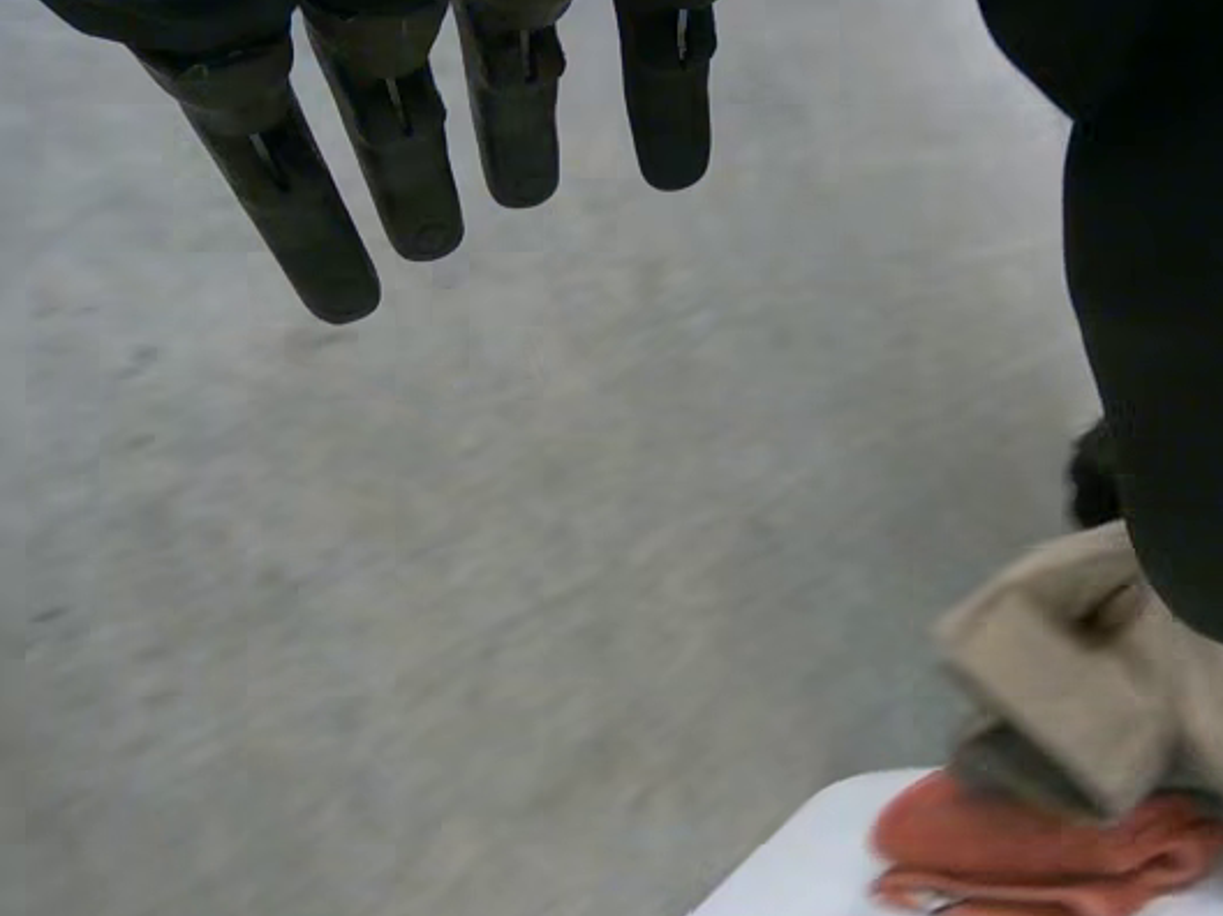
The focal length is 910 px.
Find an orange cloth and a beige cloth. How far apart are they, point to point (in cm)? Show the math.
Orange cloth: at (1041, 847), depth ≈ 54.5 cm
Beige cloth: at (1106, 676), depth ≈ 53.0 cm
Gap in the image plane ≈ 11.1 cm
Depth gap = 54.5 − 53.0 = 1.5 cm
Straight-line distance = √(gap in the image plane² + depth gap²) = √(11.1² + 1.5²) = 11.2 cm
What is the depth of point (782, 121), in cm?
125.6
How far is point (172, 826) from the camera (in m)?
0.55
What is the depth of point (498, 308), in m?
0.83
